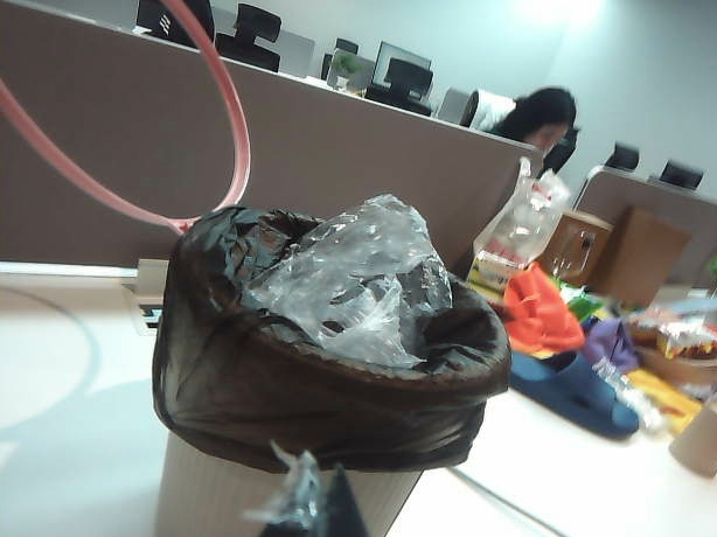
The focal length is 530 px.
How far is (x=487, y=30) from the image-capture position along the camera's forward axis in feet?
17.532

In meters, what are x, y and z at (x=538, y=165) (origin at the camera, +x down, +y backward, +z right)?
(-0.220, -1.122, 0.384)

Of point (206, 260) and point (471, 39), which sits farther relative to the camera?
point (471, 39)

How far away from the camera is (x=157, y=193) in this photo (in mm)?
765

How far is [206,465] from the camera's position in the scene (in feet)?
1.166

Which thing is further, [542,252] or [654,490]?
[542,252]

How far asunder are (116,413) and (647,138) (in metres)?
4.978

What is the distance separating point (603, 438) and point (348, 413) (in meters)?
0.674

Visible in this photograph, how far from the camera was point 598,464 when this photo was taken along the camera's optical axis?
749 millimetres

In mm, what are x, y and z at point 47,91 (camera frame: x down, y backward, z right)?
(-209, -640, -366)

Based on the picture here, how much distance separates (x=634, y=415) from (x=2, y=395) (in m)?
0.873

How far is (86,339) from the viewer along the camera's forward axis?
657 millimetres

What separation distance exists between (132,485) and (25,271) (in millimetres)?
399

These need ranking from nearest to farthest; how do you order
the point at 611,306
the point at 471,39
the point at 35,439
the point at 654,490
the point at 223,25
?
1. the point at 35,439
2. the point at 654,490
3. the point at 611,306
4. the point at 223,25
5. the point at 471,39

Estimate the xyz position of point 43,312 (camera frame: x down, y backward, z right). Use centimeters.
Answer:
(5.5, -67.6, -39.2)

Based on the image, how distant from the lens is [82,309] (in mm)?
707

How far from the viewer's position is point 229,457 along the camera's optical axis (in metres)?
0.301

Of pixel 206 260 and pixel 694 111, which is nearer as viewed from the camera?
pixel 206 260

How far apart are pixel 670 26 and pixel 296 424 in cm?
546.9

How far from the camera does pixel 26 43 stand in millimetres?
606

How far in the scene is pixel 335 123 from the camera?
84.7 cm

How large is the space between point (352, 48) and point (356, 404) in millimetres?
5466

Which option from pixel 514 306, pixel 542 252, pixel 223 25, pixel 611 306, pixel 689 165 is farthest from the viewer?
pixel 689 165
